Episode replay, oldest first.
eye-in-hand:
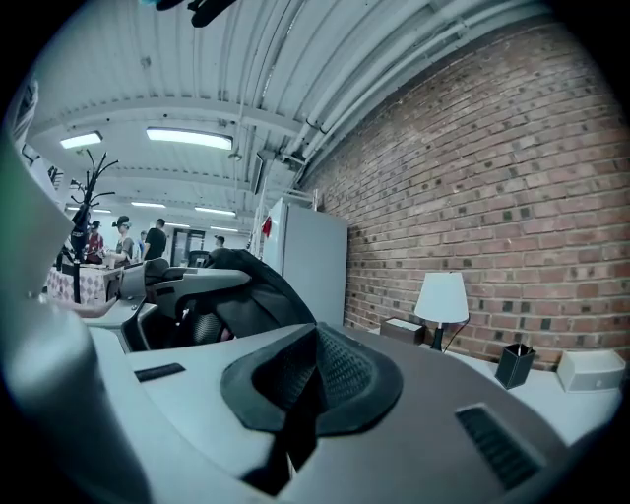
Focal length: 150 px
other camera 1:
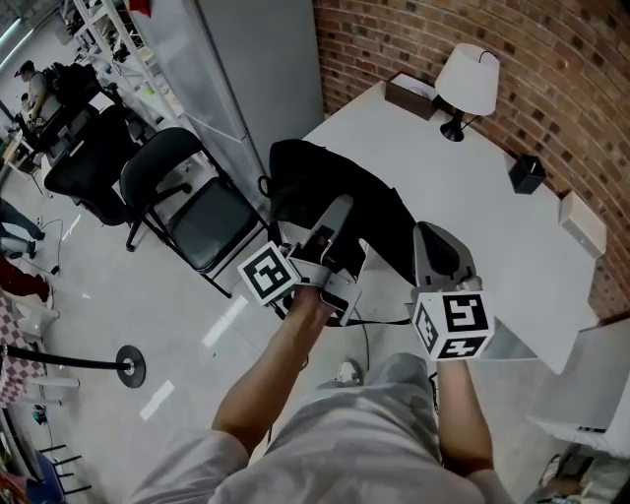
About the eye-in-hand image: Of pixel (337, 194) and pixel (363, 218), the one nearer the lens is pixel (363, 218).
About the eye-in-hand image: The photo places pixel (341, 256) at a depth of one hundred ten centimetres.
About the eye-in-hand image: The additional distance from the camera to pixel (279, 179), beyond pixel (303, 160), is fifty-two centimetres.
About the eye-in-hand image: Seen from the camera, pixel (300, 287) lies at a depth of ninety-one centimetres.
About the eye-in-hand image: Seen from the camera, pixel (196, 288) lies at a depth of thirteen centimetres.
